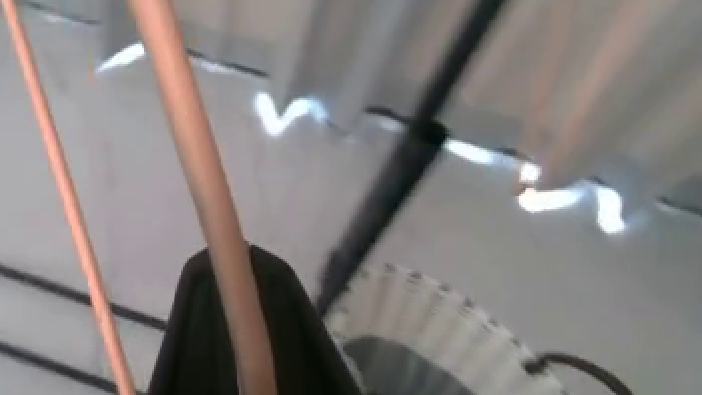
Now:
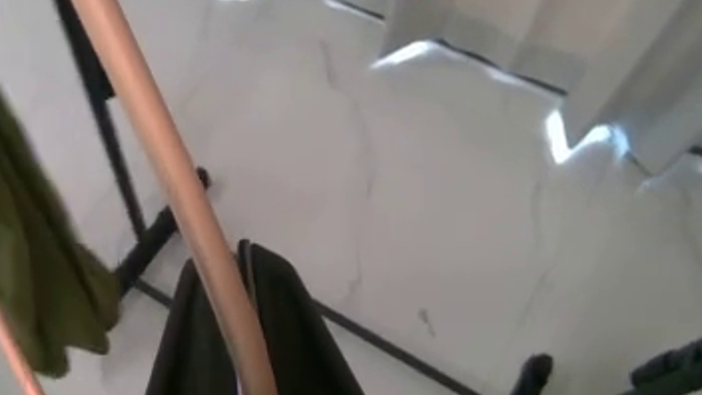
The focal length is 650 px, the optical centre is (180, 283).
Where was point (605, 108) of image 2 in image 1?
[294, 81]
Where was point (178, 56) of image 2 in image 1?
out of view
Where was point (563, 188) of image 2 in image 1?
[281, 154]
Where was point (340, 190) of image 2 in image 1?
[85, 186]
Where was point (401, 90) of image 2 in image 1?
[128, 89]
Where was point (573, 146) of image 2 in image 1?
[281, 118]
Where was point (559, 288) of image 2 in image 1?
[290, 241]
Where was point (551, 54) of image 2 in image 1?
[247, 41]
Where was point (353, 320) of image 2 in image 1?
[116, 304]
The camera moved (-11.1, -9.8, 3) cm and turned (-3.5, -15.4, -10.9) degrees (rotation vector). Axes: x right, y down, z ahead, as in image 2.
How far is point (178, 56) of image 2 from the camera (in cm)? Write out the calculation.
Match in image 1: out of view, so can't triangulate
Depth by eye ≈ 149.4 cm
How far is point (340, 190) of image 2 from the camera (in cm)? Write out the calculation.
Match in image 1: (85, 186)
Lens distortion: small
With the camera's turn undone = (85, 186) rotated by (3.5, 15.4, 10.9) degrees = (284, 145)
Disparity in x = 284 - 340 = -56 px
Pixels from centre = 284 - 180 = 104 px
Depth = (focal length · move right - pixels from centre · move ahead) / disparity = (650 · (-11.1) - 104 · 3) / (-56) = (-7215 - 312) / (-56) = -7527 / (-56) = 134.4 cm
